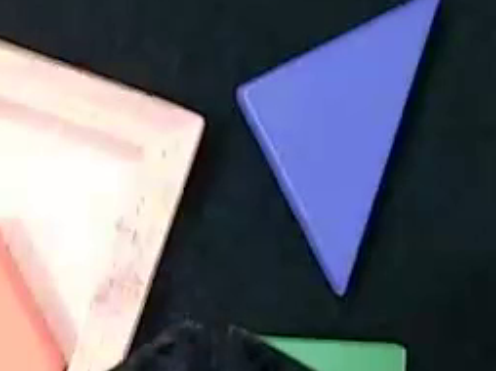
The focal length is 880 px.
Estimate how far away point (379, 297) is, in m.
0.190
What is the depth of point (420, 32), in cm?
18.6
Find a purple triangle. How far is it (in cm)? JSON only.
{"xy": [323, 114], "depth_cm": 18.3}
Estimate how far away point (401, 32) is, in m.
0.185
